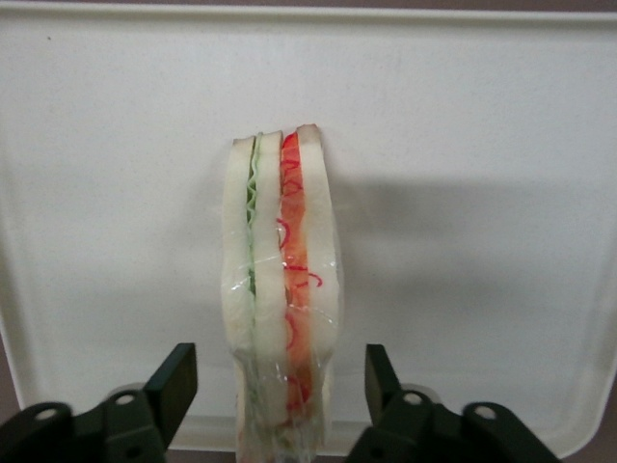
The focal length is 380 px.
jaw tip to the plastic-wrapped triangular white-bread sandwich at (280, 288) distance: 3.4 centimeters
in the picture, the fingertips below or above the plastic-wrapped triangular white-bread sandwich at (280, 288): below
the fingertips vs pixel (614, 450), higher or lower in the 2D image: higher
